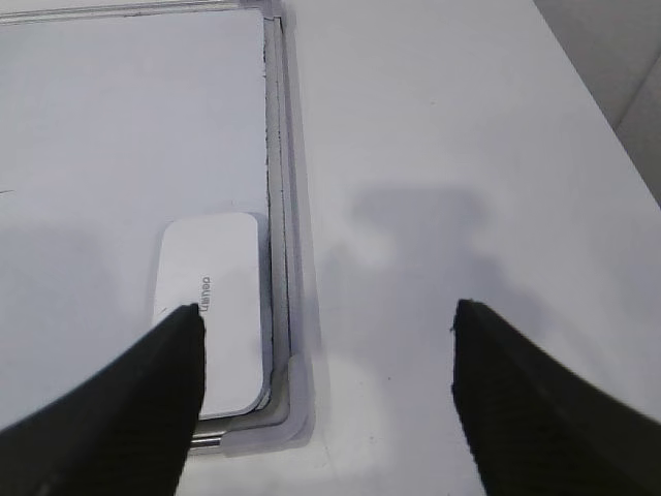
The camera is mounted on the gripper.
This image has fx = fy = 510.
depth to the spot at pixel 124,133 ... 43.5 cm
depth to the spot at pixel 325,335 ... 33.1 cm
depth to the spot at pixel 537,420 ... 8.0 cm
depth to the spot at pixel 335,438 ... 29.4 cm
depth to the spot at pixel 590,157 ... 42.3 cm
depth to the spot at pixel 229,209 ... 38.0 cm
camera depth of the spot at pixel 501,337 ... 9.9 cm
